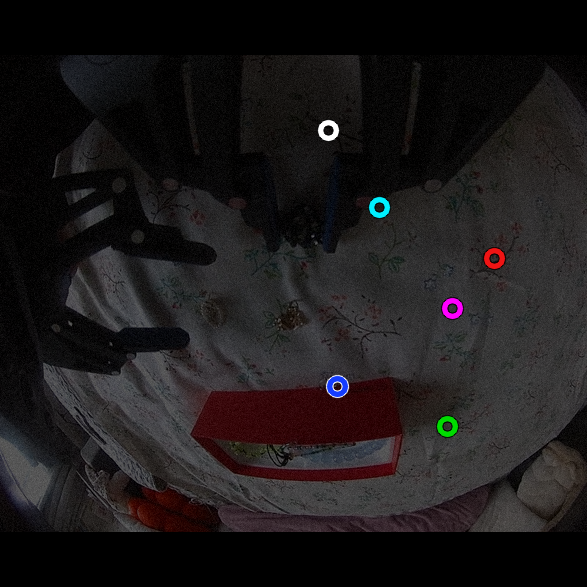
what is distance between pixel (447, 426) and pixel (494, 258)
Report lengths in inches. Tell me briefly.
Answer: The distance of pixel (447, 426) from pixel (494, 258) is about 7.7 in.
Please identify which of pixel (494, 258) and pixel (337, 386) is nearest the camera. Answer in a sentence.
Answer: When pixel (494, 258) and pixel (337, 386) are compared by distance to the camera, the closer is pixel (494, 258).
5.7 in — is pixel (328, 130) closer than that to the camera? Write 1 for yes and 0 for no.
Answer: 1
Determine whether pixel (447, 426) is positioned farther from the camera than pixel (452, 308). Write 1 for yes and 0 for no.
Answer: 1
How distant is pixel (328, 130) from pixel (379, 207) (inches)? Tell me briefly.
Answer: Straight-line distance, pixel (379, 207) to pixel (328, 130): 2.0 in.
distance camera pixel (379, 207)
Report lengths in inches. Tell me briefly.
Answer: Pixel (379, 207) lies at roughly 4.4 in from the camera.
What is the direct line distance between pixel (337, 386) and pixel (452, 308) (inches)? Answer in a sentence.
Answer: The real-world distance between pixel (337, 386) and pixel (452, 308) is approximately 4.3 in.
